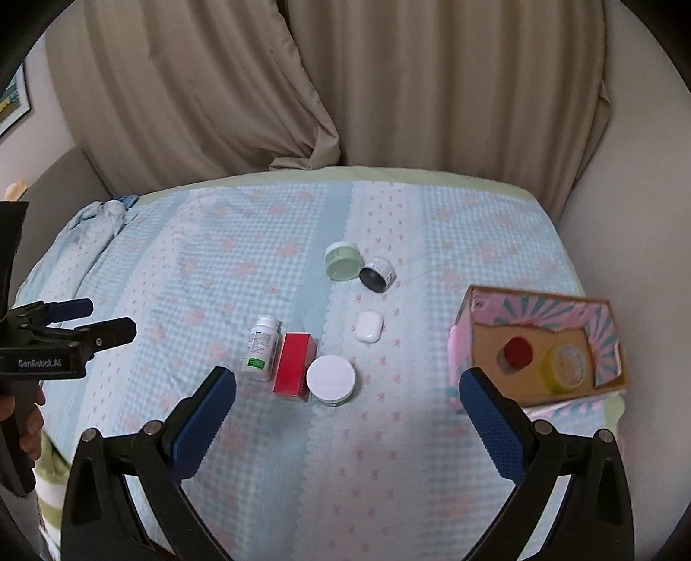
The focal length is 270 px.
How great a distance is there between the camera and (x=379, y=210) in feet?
2.002

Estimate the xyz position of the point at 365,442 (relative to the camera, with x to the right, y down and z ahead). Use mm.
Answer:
(25, 205, 318)

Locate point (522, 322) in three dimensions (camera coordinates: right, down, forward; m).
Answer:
(0.307, 0.054, 0.389)

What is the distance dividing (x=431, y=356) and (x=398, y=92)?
0.710 m

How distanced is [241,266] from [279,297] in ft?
0.423

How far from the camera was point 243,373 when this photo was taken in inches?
15.19

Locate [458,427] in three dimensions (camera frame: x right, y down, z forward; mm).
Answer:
(157, 191, 315)

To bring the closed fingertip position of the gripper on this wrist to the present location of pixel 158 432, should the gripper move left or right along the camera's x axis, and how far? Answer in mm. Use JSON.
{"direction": "left", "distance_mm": 59}

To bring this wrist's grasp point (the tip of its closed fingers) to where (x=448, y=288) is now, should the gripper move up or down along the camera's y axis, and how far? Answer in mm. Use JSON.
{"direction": "up", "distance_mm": 41}

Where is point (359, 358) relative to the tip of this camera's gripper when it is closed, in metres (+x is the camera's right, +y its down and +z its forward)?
(0.018, 0.067, 0.269)

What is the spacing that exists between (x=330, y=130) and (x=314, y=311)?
549 mm

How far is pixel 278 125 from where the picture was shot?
0.688 m

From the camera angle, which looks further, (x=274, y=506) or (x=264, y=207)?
(x=264, y=207)

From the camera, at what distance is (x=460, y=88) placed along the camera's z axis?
54.9cm

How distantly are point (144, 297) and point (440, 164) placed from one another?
36.73 inches

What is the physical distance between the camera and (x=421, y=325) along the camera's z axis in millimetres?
424

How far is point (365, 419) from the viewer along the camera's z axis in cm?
33.9

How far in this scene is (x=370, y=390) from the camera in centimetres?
36.6

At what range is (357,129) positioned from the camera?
69.4cm

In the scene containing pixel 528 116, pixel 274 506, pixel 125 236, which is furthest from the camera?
pixel 125 236

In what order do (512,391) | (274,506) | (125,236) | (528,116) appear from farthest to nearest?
(125,236) > (528,116) > (512,391) > (274,506)

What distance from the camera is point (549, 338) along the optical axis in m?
0.378

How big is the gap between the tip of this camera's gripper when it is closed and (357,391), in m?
0.261

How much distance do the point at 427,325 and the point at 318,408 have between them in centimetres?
21.8

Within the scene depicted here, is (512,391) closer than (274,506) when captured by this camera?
No

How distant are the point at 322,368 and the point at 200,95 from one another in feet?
2.972

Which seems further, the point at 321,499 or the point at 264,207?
the point at 264,207
